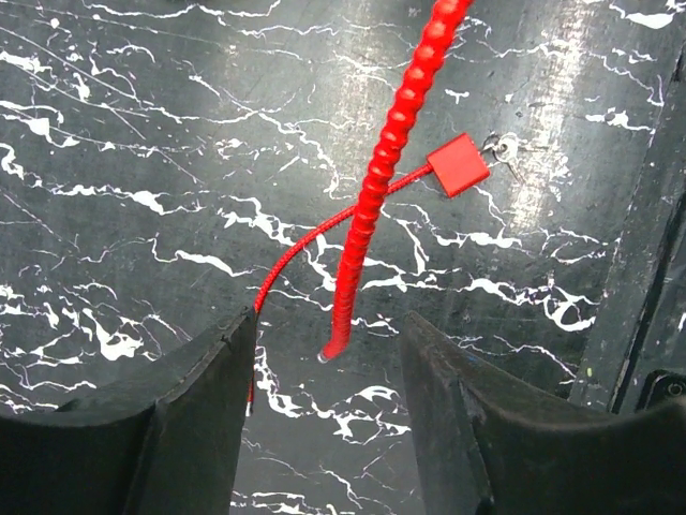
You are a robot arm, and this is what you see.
<question>Compute the depth of the spot at (x=352, y=366) in camera coordinates. I need it in centimetres. A rough figure will do. Write numbers in words.</question>
<answer>Thirty-six centimetres.</answer>
<question>Compute the depth of the spot at (x=181, y=27) in camera coordinates. I need it in centimetres. A rough figure will do. Write numbers in words.</question>
<answer>Thirty-four centimetres.</answer>
<question>Compute the depth of the spot at (x=207, y=276) in camera coordinates. I need it in centimetres. A rough figure will do. Write numbers in words.</question>
<answer>Thirty-six centimetres.</answer>
<question>Compute the depth of the spot at (x=404, y=251) in camera coordinates. I need it in centimetres. A rough figure will do. Write numbers in words.</question>
<answer>Thirty-four centimetres.</answer>
<question>Compute the depth of the spot at (x=619, y=96) in camera coordinates. I need it in centimetres. A rough figure will do. Write numbers in words.</question>
<answer>Thirty-one centimetres.</answer>
<question>Compute the depth of the spot at (x=552, y=408) in camera coordinates. I need it in centimetres. A rough figure will do. Write numbers in words.</question>
<answer>Eight centimetres.</answer>
<question>Estimate the real-world distance between the spot at (x=181, y=27) and the spot at (x=207, y=276). I need it in centimetres. A rough figure will do. Write numbers in words.</question>
<answer>Nineteen centimetres.</answer>
